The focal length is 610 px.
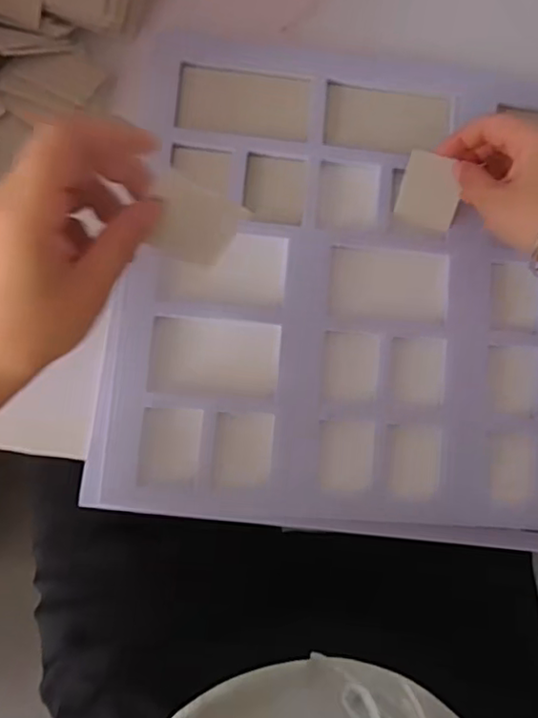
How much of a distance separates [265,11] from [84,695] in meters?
0.546

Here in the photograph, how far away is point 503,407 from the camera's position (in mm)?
450

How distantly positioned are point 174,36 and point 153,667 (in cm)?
47.7

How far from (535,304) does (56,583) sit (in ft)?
1.425

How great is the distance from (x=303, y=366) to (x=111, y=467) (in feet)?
0.496

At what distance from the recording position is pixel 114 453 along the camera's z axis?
1.425ft

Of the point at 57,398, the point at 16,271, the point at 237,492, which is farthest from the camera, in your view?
the point at 57,398

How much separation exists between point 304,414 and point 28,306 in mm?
219

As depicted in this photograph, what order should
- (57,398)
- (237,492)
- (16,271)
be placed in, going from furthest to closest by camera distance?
(57,398)
(237,492)
(16,271)

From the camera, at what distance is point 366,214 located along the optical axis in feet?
1.514

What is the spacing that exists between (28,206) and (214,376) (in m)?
0.204

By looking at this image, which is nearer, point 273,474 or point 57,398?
point 273,474

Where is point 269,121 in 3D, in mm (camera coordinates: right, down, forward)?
(1, -181, 471)

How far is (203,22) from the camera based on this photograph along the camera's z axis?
49.3cm

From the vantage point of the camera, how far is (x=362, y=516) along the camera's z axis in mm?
440

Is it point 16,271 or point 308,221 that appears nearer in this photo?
point 16,271

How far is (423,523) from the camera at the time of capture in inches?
17.43

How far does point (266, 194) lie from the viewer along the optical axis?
1.510ft

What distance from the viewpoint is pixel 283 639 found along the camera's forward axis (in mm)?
476

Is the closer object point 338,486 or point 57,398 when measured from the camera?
point 338,486

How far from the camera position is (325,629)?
0.479 m

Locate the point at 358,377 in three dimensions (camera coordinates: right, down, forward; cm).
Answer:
(6.6, 1.4, 44.7)

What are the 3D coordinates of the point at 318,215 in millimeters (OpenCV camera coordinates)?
(38, -108, 459)
